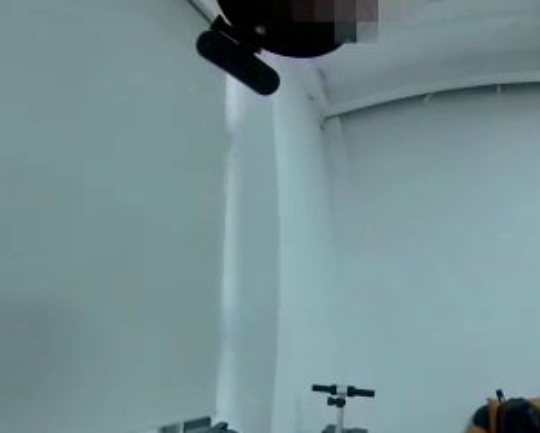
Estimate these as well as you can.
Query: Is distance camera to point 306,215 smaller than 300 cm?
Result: yes
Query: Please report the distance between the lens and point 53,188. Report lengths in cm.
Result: 46.7
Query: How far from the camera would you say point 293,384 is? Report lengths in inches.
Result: 35.8
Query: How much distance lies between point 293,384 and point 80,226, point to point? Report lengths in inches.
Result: 35.1
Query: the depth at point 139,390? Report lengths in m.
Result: 0.510
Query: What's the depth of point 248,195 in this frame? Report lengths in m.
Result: 1.098
